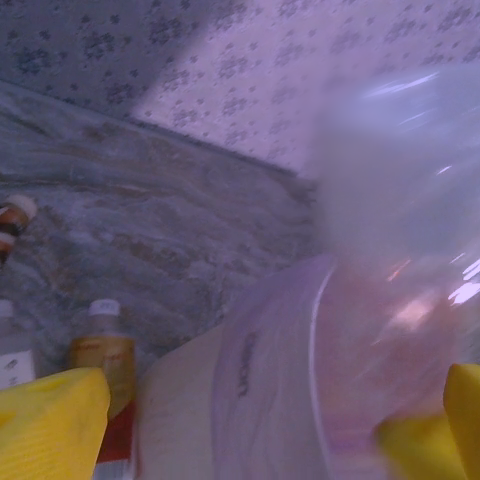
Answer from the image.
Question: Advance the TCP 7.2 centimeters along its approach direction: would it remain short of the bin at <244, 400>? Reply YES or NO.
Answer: YES

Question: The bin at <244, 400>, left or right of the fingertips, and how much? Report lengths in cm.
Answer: left by 2.0

